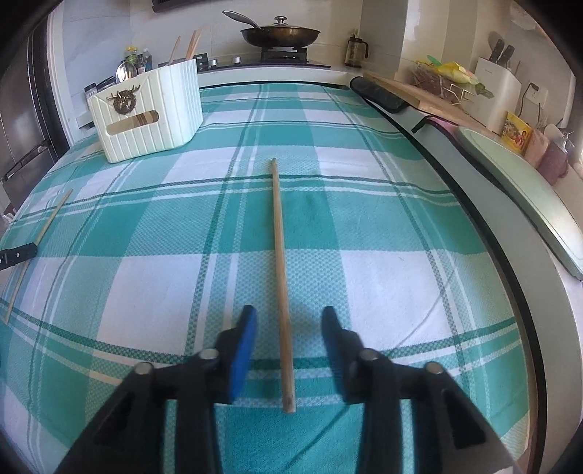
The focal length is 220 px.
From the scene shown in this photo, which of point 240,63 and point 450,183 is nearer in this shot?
point 450,183

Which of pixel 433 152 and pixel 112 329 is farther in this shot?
pixel 433 152

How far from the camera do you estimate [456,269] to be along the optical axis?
154 millimetres

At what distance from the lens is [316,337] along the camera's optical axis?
0.125 metres

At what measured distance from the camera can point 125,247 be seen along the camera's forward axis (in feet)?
0.524

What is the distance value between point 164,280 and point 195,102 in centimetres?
29.3

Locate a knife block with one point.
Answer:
(499,87)

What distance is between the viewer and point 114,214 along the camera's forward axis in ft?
0.607

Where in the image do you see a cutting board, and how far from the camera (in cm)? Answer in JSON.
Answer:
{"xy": [418, 98], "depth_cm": 26.5}

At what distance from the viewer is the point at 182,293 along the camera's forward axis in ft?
0.455

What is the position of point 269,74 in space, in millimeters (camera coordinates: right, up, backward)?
(-57, 540, -524)

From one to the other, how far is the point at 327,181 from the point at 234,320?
0.160 meters

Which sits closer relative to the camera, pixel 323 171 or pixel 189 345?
pixel 189 345

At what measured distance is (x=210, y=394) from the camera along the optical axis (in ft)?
0.197

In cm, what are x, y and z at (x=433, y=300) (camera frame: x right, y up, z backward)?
(10.7, -3.6, -13.7)

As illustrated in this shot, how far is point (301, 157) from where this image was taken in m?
0.246

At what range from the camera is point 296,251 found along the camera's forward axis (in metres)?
0.162

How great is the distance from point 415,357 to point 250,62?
930 mm

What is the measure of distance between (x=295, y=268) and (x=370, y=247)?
2.45 inches
